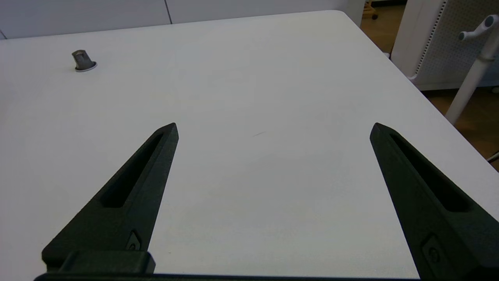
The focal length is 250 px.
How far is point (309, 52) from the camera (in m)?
0.457
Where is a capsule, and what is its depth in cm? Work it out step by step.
Location: (82, 60)
Opposite edges: (81, 49), (87, 70)
Span in the image = sqrt((87 - 81)^2 + (70 - 49)^2) = 22 px
True span: about 3.7 cm
Depth = focal length * true span / span in the image = 250 * 3.7 / 22 = 42.0 cm
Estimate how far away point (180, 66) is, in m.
0.458
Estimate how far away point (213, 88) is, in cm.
40.5
